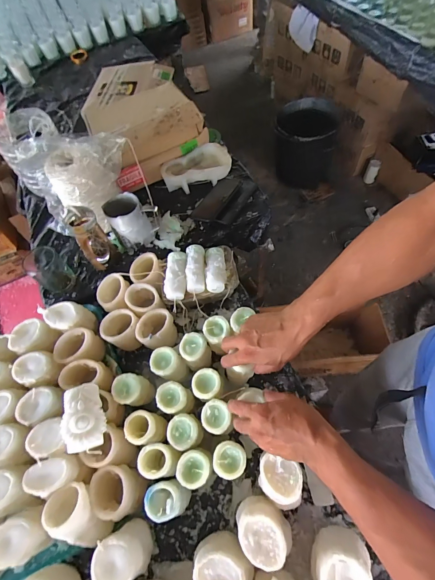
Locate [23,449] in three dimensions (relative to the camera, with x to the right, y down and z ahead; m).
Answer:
(-0.325, 0.267, 0.503)

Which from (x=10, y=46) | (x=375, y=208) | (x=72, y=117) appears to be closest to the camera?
(x=72, y=117)

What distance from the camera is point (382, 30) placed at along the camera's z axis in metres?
1.181

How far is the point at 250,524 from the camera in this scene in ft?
1.364

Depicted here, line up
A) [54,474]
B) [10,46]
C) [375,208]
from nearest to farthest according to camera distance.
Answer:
[54,474] → [10,46] → [375,208]

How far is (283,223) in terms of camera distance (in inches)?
63.02

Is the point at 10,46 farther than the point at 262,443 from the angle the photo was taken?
Yes

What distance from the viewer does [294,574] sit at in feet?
1.517

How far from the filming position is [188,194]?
31.73 inches

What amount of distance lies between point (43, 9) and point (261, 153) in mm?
1135

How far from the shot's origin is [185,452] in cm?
47.4

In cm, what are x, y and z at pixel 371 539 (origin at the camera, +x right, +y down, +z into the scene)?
(15.4, 25.0, 30.1)

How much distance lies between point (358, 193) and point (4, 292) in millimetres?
1933

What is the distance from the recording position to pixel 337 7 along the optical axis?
4.365 ft

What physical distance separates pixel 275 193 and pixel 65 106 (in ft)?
3.559

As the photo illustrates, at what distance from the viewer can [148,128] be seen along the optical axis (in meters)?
0.698

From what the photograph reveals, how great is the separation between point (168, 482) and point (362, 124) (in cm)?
169.3

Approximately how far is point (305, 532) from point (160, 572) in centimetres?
24.1

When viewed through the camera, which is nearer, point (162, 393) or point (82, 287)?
point (162, 393)

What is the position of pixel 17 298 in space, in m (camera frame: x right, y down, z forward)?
(-1.036, 0.044, 1.550)

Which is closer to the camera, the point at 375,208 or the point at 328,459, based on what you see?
the point at 328,459

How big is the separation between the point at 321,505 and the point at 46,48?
5.571ft

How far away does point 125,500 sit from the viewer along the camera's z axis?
0.474 meters
